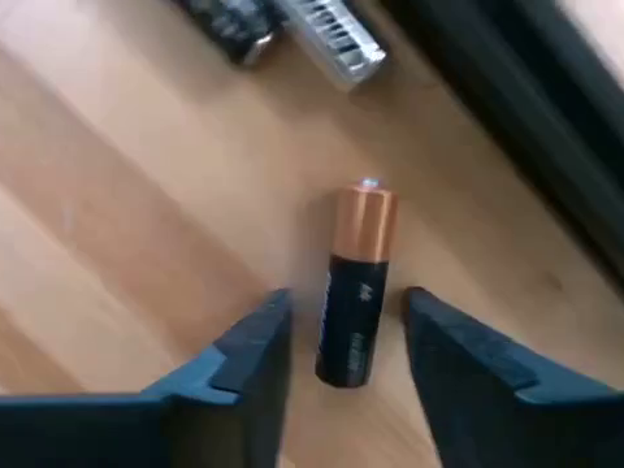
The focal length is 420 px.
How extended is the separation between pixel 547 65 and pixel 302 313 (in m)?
0.077

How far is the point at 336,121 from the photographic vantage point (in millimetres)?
97

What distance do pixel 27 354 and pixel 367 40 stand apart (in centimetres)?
11.4

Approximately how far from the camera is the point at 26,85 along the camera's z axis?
9.7 cm

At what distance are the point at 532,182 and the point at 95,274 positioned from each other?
0.109 metres

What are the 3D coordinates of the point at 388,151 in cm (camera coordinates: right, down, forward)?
(1.8, -1.9, 9.8)

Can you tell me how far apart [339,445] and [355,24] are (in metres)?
0.105

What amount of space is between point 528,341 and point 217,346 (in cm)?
8.0

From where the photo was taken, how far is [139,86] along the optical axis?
9.6 cm

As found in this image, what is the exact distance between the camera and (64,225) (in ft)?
0.340

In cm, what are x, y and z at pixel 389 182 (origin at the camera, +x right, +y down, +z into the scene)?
(1.8, -1.2, 10.0)

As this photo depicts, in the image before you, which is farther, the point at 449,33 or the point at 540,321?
the point at 540,321

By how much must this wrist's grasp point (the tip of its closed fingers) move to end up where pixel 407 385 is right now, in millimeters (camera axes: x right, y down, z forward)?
(14, 22, 2)

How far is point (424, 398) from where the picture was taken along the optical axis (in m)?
0.091

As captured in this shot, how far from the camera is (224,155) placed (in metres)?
0.099

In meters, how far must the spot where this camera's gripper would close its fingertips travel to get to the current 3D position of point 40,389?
0.088

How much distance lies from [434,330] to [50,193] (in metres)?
0.095

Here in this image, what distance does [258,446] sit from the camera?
0.221 ft

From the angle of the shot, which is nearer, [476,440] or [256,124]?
[476,440]

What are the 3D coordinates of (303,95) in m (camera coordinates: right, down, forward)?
(-0.002, -0.032, 0.096)

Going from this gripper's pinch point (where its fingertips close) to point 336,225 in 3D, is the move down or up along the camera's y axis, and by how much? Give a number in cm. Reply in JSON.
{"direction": "up", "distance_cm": 2.0}

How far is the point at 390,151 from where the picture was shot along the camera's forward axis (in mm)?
98

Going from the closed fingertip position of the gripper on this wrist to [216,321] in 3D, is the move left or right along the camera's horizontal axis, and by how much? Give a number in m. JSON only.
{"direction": "left", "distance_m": 0.035}

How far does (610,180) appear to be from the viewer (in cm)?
8.9

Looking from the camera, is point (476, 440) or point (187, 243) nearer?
point (476, 440)
